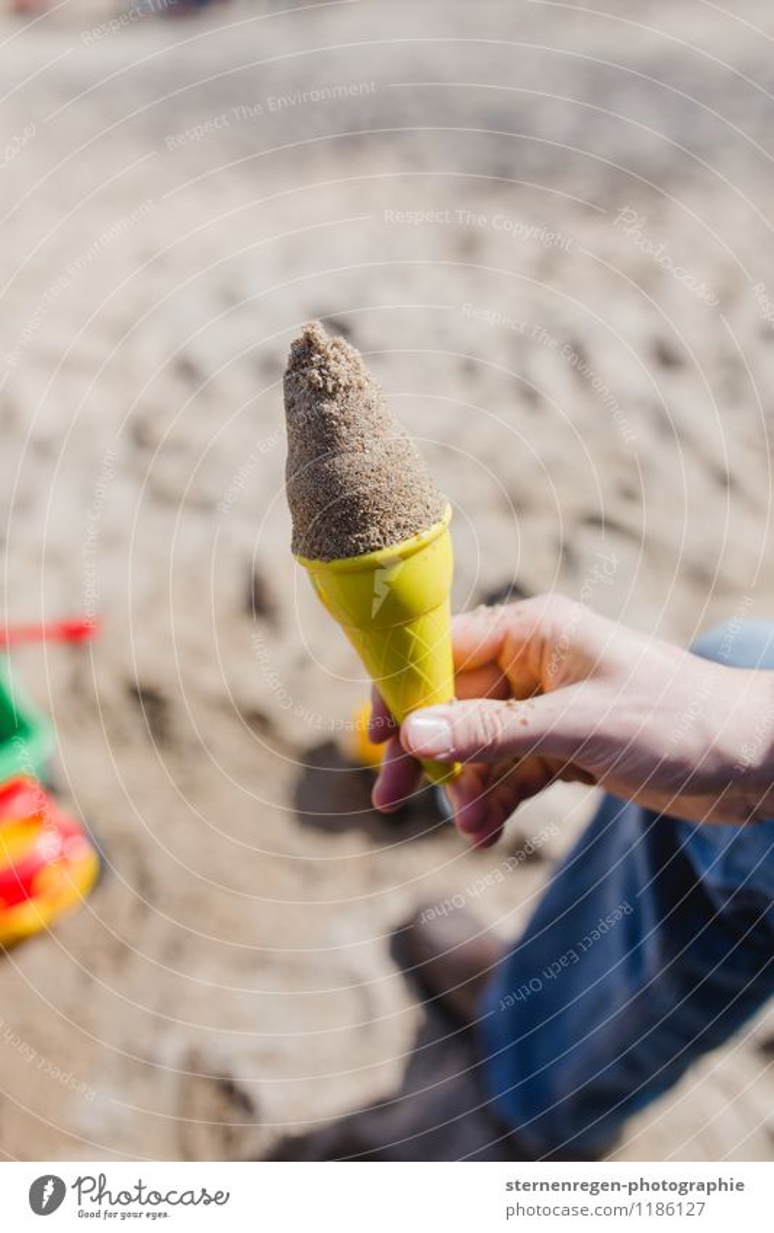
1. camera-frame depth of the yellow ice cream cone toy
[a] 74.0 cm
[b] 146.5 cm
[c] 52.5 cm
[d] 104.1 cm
a
